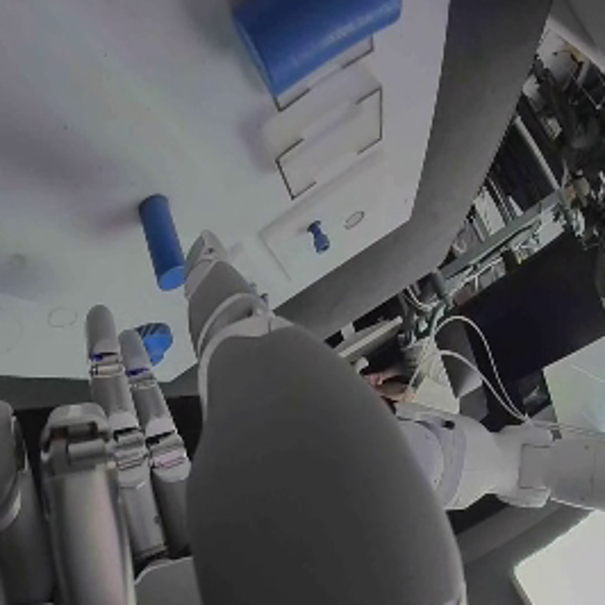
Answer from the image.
1. Distance of the surface at column 171, row 315 relative to the surface at column 189, row 219?
About 11 cm.
2. Where along the depth axis is the surface at column 324, row 153, counting from the camera?
About 18 cm.
3. From where this photo was taken, how far away is the surface at column 171, row 315?
About 26 cm.
4. What's the camera's distance to the surface at column 319, row 210?
About 25 cm.
5. In this picture, how far from the camera is the surface at column 62, row 255?
About 13 cm.
